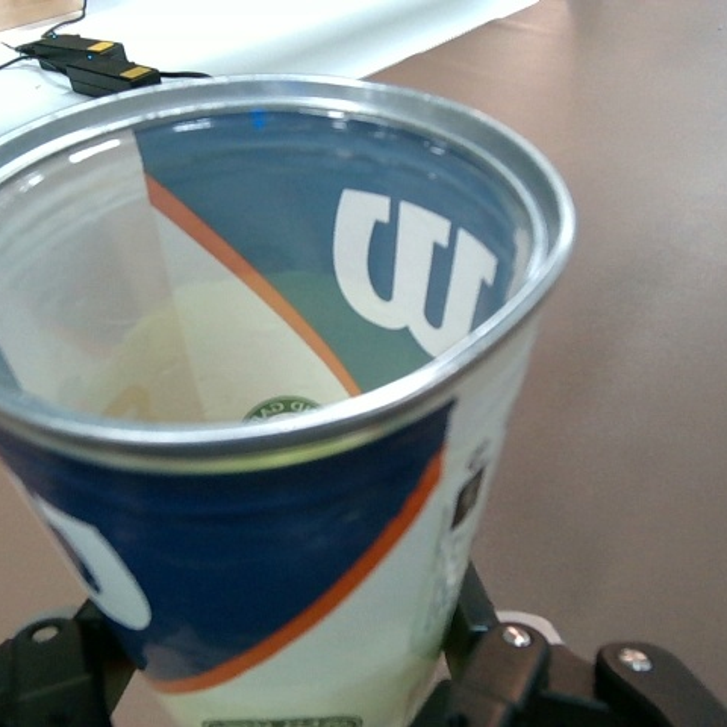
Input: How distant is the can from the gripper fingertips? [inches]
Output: 4
